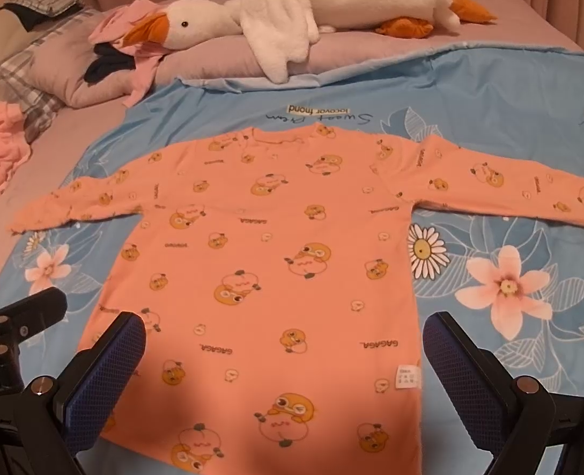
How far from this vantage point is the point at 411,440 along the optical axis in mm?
219

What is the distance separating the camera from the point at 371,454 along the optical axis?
21.8 cm

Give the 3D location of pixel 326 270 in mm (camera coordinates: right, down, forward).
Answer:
(35, 34, 337)

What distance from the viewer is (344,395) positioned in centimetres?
25.4

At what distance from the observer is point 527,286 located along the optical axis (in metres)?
0.279

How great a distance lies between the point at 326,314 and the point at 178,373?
153 millimetres

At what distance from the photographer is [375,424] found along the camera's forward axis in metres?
0.234

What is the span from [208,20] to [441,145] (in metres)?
0.628

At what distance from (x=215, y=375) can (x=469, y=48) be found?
2.218 feet

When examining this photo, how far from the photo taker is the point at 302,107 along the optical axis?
53.5 cm

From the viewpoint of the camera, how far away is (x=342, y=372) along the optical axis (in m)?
0.267

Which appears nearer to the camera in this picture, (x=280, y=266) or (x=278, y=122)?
(x=280, y=266)

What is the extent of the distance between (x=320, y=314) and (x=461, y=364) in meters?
0.226

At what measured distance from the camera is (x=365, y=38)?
1.862 ft

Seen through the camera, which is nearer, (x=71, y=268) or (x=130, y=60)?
(x=71, y=268)

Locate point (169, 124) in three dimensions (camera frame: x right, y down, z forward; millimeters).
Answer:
(-240, -218, 588)

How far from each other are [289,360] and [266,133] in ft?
1.184

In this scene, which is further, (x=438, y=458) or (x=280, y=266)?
(x=280, y=266)

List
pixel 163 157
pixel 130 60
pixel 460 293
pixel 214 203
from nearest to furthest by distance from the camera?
pixel 460 293 < pixel 214 203 < pixel 163 157 < pixel 130 60

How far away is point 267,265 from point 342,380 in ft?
0.476

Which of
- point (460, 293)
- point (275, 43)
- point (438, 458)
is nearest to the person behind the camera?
point (438, 458)

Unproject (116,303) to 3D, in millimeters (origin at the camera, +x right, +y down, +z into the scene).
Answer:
(-204, 79, 344)

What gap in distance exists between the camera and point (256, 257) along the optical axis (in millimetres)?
361
